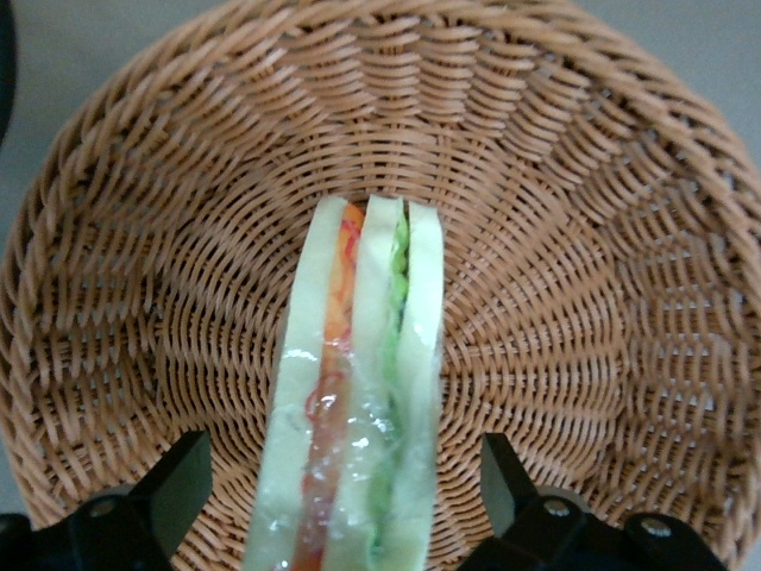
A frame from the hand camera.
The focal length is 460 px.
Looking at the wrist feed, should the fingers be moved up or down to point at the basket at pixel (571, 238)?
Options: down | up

up

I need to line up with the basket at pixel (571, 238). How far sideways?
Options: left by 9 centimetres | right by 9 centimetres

right by 9 centimetres

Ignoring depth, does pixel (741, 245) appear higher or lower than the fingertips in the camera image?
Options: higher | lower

higher

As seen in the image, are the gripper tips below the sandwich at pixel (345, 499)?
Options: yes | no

no

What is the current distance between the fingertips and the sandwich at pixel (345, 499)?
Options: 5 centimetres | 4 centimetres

4 centimetres

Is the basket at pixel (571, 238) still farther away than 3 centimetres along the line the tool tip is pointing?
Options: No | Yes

Yes

